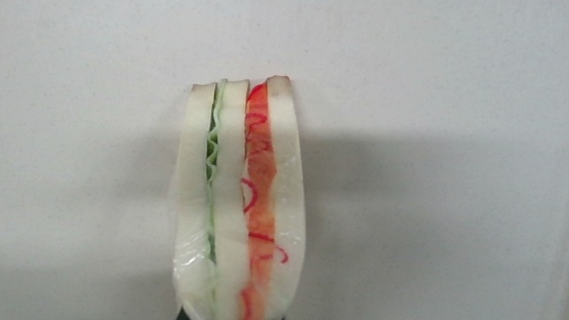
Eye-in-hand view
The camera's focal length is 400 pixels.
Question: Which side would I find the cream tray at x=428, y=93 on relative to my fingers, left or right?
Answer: Right

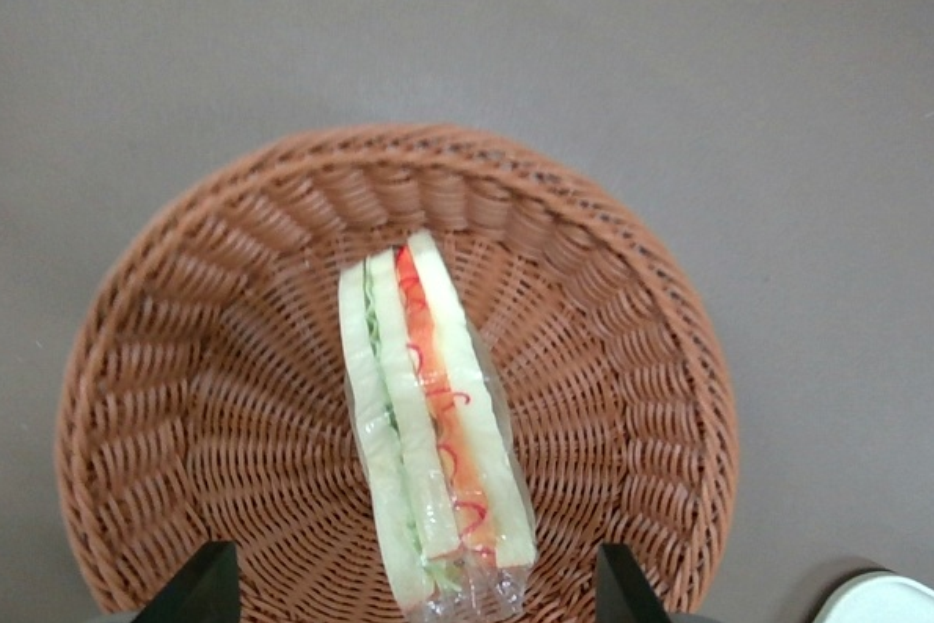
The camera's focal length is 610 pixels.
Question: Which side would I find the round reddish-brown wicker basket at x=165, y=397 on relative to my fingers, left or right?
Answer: Left

